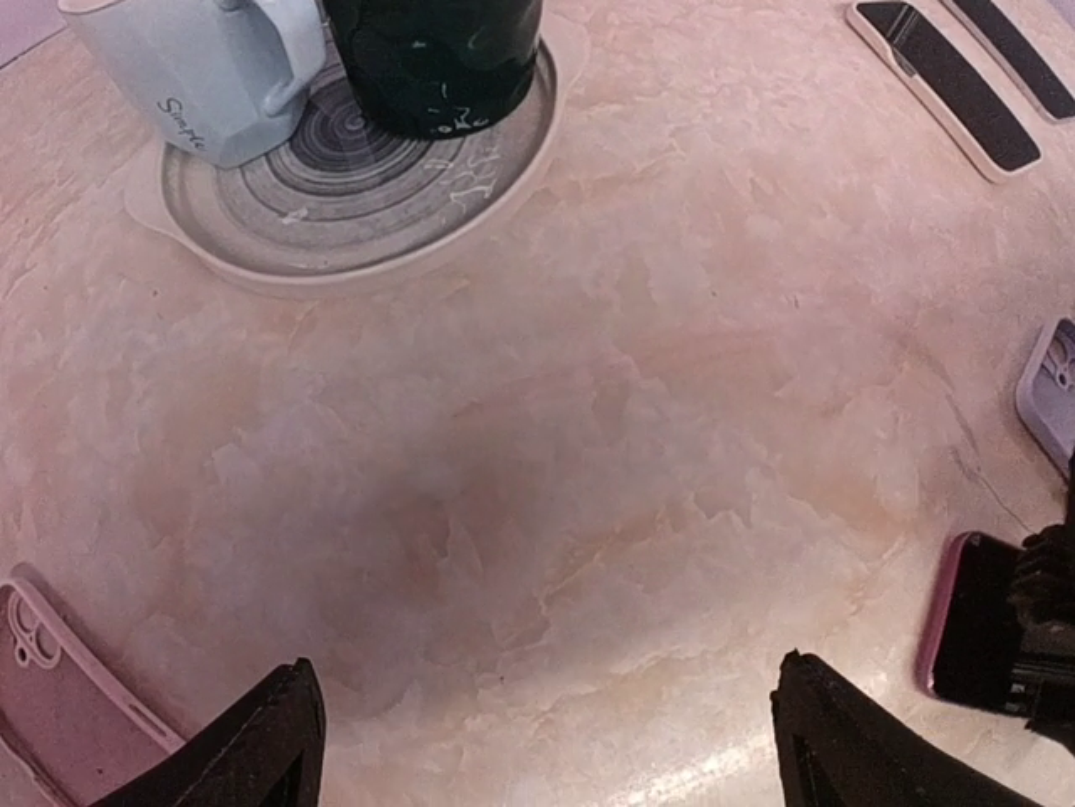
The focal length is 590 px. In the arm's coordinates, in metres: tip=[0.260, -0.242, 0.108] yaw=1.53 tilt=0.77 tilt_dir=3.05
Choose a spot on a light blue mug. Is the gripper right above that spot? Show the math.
Light blue mug: pixel (219, 71)
Spot straight below the gripper: (532, 645)
Offset right in the picture ≈ -0.112 m
Offset up in the picture ≈ 0.189 m
Picture right, in the arm's axes = (cos(yaw), sin(yaw)) = (cos(1.53), sin(1.53)) = (0.041, 0.999)
Picture up, in the arm's axes = (-sin(yaw), cos(yaw)) = (-0.999, 0.041)
Move = offset right * picture right + offset up * picture up = -0.112 * (0.041, 0.999) + 0.189 * (-0.999, 0.041) = (-0.193, -0.104) m
Target = tip + move = (0.260, -0.242) + (-0.193, -0.104) = (0.067, -0.346) m
Length of the move = sqrt((-0.193)^2 + (-0.104)^2) = 0.219 m
Lined up (within 0.02 m)? 0.219 >= 0.02, so no
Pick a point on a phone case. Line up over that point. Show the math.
Phone case: pixel (928, 63)
Spot straight below the gripper: (532, 645)
Offset right in the picture ≈ 0.252 m
Offset up in the picture ≈ 0.300 m
Picture right, in the arm's axes = (cos(yaw), sin(yaw)) = (cos(1.53), sin(1.53)) = (0.041, 0.999)
Picture up, in the arm's axes = (-sin(yaw), cos(yaw)) = (-0.999, 0.041)
Move = offset right * picture right + offset up * picture up = 0.252 * (0.041, 0.999) + 0.300 * (-0.999, 0.041) = (-0.289, 0.264) m
Target = tip + move = (0.260, -0.242) + (-0.289, 0.264) = (-0.029, 0.022) m
Length of the move = sqrt((-0.289)^2 + 0.264^2) = 0.391 m
Already lined up (within 0.02 m)? 0.391 >= 0.02, so no
